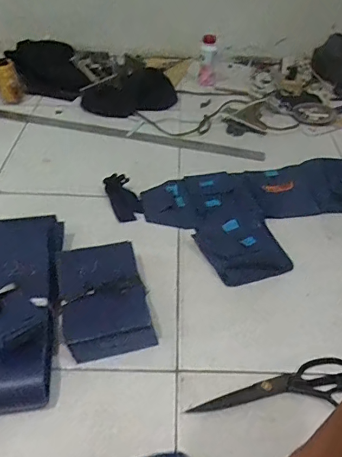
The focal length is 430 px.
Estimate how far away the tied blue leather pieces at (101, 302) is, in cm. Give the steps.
Endpoints: (87, 247), (113, 356)
True span ≈ 17.6 cm
Span in pixels = √((113 - 87)² + (356 - 247)²) = 112 px
Depth = focal length × true span / span in pixels = 430 × 17.6 / 112 = 67.6 cm
